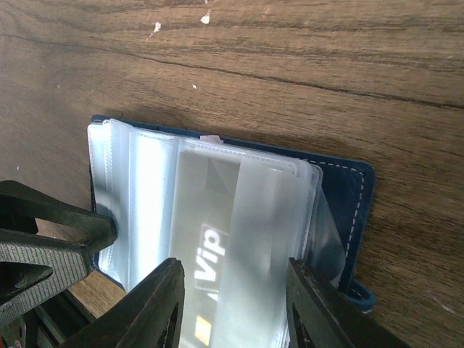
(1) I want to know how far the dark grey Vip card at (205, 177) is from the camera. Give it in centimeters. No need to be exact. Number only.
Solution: 11
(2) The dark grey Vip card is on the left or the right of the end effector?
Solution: left
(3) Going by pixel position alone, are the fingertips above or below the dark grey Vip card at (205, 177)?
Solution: below
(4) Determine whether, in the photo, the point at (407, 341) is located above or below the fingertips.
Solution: below
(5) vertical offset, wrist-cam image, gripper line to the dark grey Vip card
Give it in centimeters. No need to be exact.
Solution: 2 up
